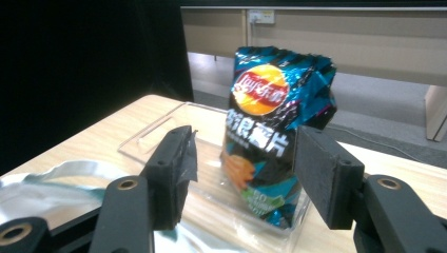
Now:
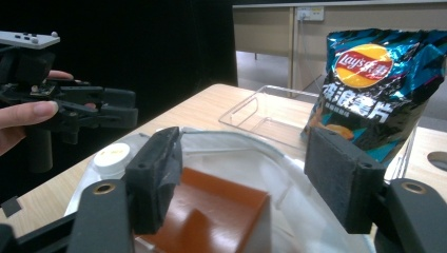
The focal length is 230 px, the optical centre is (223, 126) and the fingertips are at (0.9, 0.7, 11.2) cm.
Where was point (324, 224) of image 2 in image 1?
out of view
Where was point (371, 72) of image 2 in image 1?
[268, 97]
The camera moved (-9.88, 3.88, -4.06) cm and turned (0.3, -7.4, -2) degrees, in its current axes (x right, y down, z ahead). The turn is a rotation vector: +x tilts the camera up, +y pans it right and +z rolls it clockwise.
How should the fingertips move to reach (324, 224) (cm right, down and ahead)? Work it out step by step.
Same point in image 1: out of view, so can't triangulate
Depth by eye ≈ 18.3 cm
Right of the camera = (x − centre x) × depth / focal length = (324 − 223) × 18.3 / 230 = 8.0 cm
Down from the camera = (y − centre y) × depth / focal length = (224 − 126) × 18.3 / 230 = 7.8 cm
From the fingertips = (right, down, depth) − fingertips = (8.0, 7.8, 18.3) − (0.9, 0.7, 11.2) = (7.1, 7.1, 7.1) cm
Between the fingers? no
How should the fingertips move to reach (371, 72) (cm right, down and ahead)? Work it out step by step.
Same point in image 1: (268, 97)
Lens distortion: small
Corrected for the turn = (268, 97) rotated by (-0.3, 7.4, 2) degrees = (301, 99)
Parallax in x = 301 − 371 = -70 px
Pixels from centre = 301 − 223 = 78 px
Depth = (focal length × move right − pixels from centre × move ahead) / parallax = (230 × (-9.88) − 78 × (-4.06)) / (-70) = (-2272.4 − (-316.68)) / (-70) = -1955.72 / (-70) = 27.9 cm
Right of the camera ≈ 18.2 cm
Down from the camera ≈ -6.7 cm
From the fingertips = (right, down, depth) − fingertips = (18.2, -6.7, 27.9) − (0.9, 0.7, 11.2) = (17.3, -7.4, 16.7) cm
Between the fingers? no
